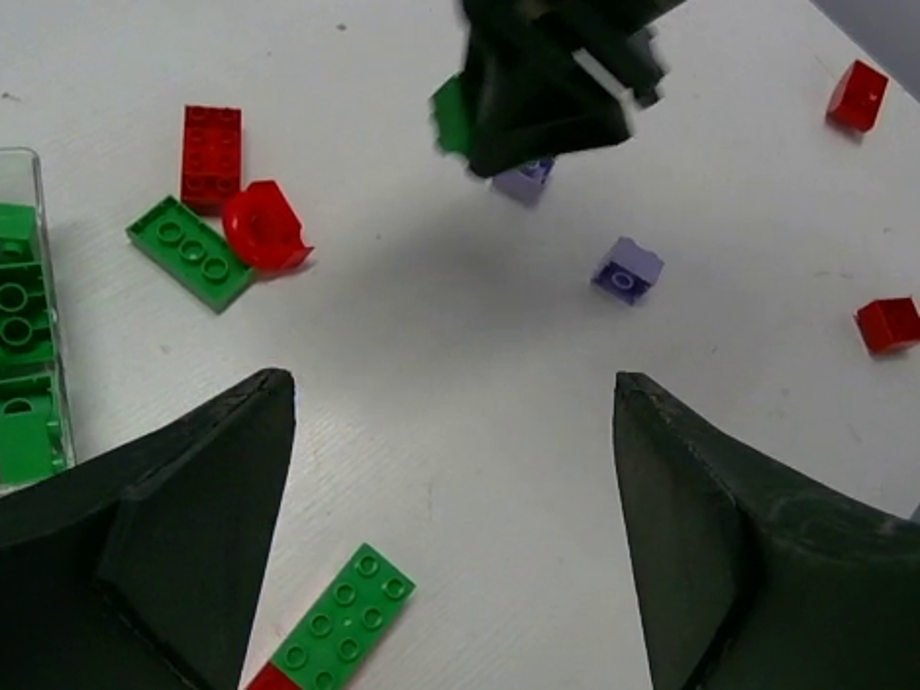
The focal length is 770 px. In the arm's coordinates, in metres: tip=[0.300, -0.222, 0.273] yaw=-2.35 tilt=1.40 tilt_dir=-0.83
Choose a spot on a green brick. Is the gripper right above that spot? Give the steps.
Green brick: pixel (359, 606)
Where the gripper would land: (327, 581)
Gap right in the image ≈ 0.015 m
Gap up in the image ≈ -0.011 m
Image right, in the arm's axes = (cos(yaw), sin(yaw)) = (cos(-2.35), sin(-2.35)) = (-0.703, -0.711)
Image up, in the arm's axes = (-sin(yaw), cos(yaw)) = (0.711, -0.703)
Move = gap right × image right + gap up × image up = 0.015 × (-0.703, -0.711) + (-0.011) × (0.711, -0.703) = (-0.018, -0.003) m
New position = tip + move = (0.300, -0.222) + (-0.018, -0.003) = (0.282, -0.225) m
Distance to move = √((-0.018)² + (-0.003)²) = 0.018 m
Lined up (within 0.02 m)? 0.018 < 0.02, so yes
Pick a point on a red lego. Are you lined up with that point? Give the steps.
Red lego: pixel (210, 128)
Where the gripper would land: (327, 581)
Gap right in the image ≈ -0.091 m
Gap up in the image ≈ 0.240 m
Image right, in the arm's axes = (cos(yaw), sin(yaw)) = (cos(-2.35), sin(-2.35)) = (-0.703, -0.711)
Image up, in the arm's axes = (-sin(yaw), cos(yaw)) = (0.711, -0.703)
Move = gap right × image right + gap up × image up = -0.091 × (-0.703, -0.711) + 0.240 × (0.711, -0.703) = (0.235, -0.104) m
New position = tip + move = (0.300, -0.222) + (0.235, -0.104) = (0.535, -0.326) m
Distance to move = √(0.235² + (-0.104)²) = 0.257 m
Lined up (within 0.02 m)? 0.257 ≥ 0.02, so no
